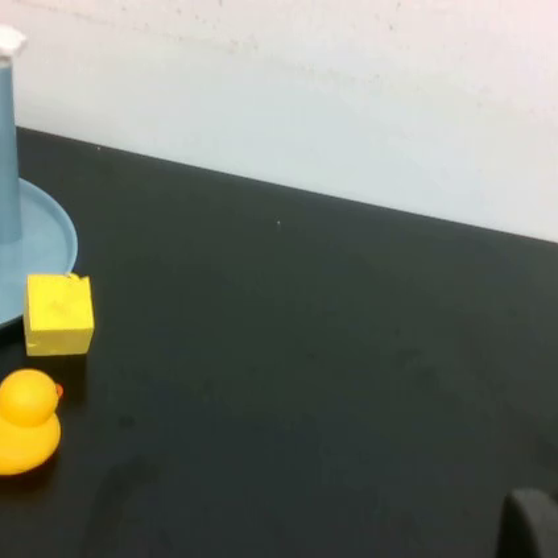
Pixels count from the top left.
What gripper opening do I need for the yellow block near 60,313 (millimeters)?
32 millimeters

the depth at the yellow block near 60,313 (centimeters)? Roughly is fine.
39 centimeters

